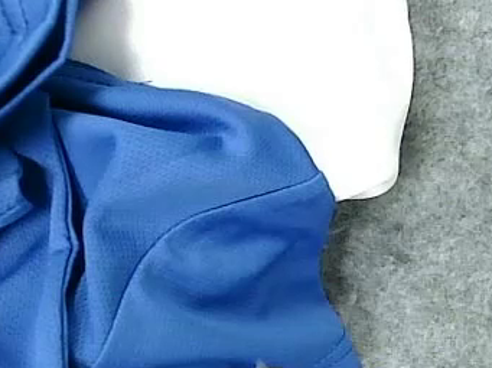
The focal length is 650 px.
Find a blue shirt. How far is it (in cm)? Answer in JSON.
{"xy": [85, 274], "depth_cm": 18.2}
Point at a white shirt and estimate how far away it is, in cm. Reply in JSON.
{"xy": [258, 29], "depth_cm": 20.9}
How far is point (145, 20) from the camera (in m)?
0.207
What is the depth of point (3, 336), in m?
0.179
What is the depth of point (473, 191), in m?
0.263
